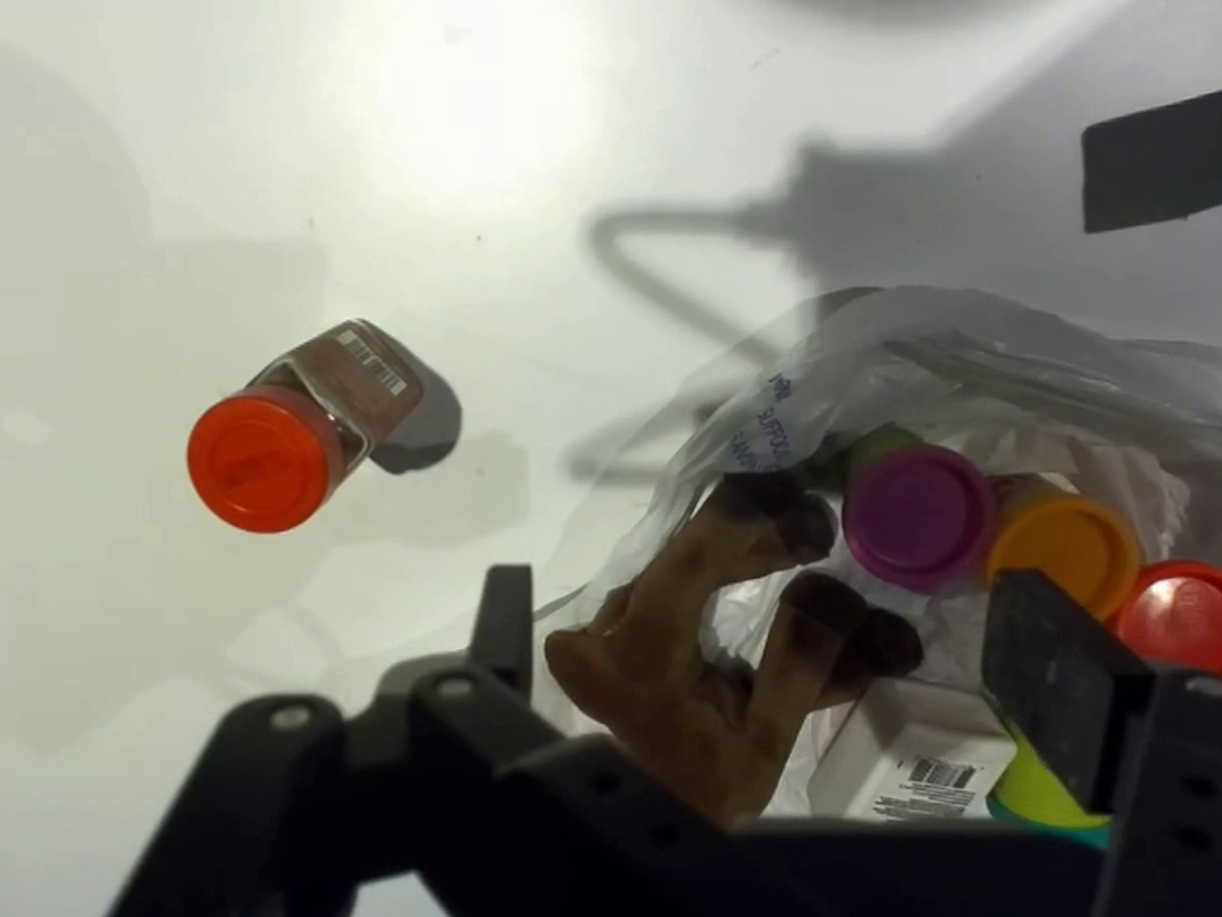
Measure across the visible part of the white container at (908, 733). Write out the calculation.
True span ≈ 7.3 cm
Edge pixels: (826, 750), (1014, 750)
Span in the image = 1014 - 826 = 188 px
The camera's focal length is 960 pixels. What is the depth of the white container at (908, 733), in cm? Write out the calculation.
Distance = focal length * true span / span in the image = 960 * 7.3 / 188 = 37.3 cm
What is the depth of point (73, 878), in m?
0.497
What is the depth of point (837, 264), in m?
0.359
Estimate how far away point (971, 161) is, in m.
0.343
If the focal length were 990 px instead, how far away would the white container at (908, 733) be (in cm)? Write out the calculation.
Distance = focal length * true span / span in the image = 990 * 7.3 / 188 = 38.4 cm
